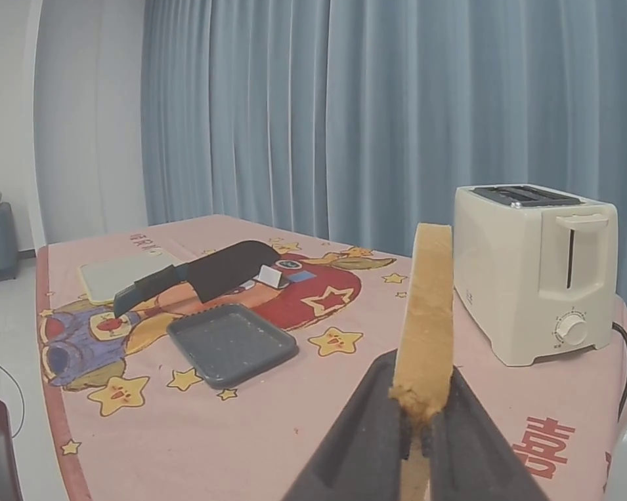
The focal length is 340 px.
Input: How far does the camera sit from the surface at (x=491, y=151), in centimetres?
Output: 89.7cm
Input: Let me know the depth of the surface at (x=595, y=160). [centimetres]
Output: 66.7cm
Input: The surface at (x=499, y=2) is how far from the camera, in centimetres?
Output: 74.9cm
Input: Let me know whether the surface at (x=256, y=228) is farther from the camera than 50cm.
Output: Yep
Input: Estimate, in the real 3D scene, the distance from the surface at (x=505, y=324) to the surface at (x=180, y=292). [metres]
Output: 0.493m
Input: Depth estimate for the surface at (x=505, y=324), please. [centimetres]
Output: 30.5cm
